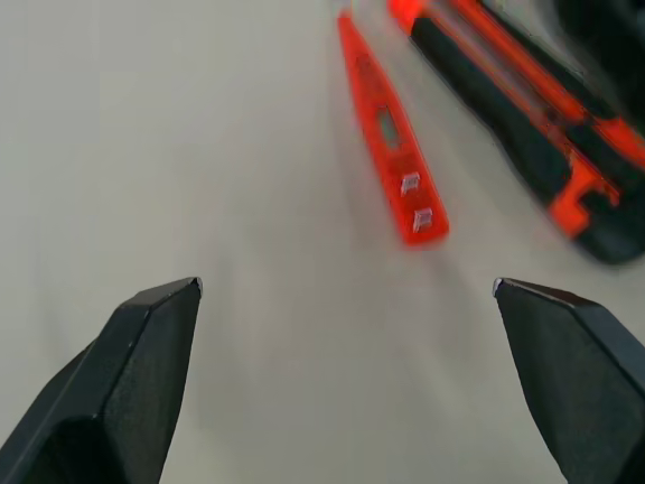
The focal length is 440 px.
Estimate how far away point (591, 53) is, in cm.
17.0
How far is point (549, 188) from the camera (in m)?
0.158
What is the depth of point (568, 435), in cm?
7.4
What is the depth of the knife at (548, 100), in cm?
16.1
